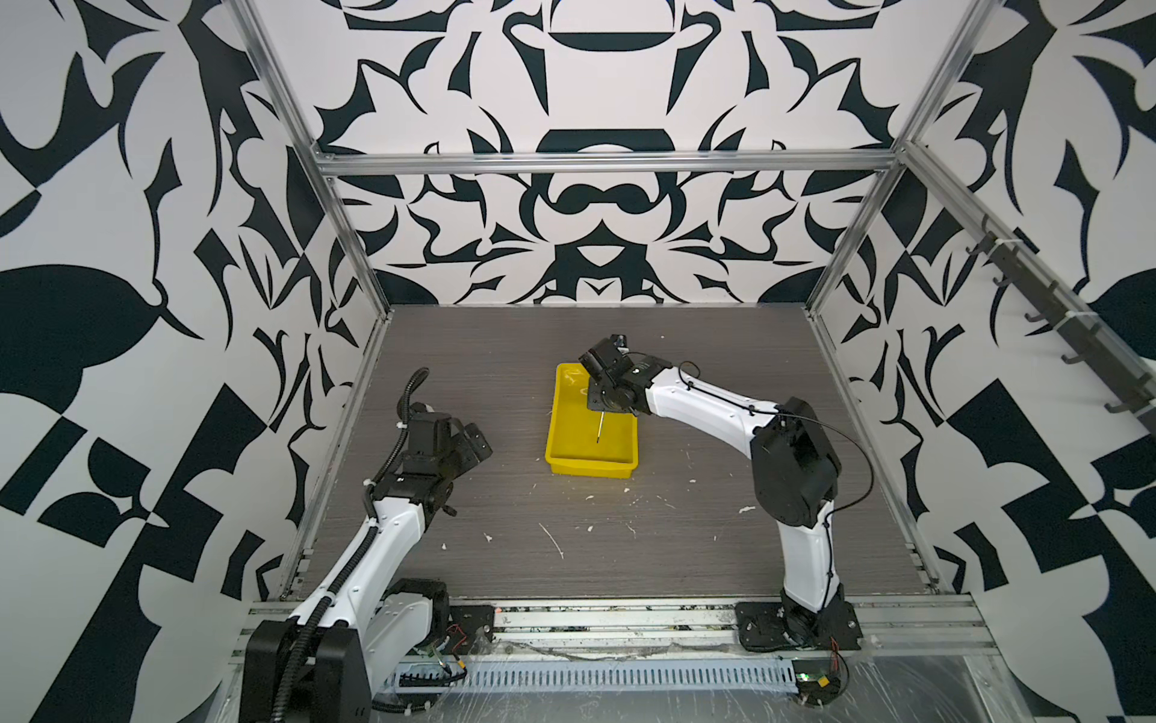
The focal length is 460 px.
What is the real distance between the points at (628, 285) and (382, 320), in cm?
68.5
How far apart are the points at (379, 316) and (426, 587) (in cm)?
82.7
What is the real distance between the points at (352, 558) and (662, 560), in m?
0.55
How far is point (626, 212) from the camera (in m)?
1.07
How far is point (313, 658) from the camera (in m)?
0.40
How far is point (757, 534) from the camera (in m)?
0.86
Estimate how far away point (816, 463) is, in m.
0.54
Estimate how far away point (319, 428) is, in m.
1.00
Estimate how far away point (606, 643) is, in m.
0.74
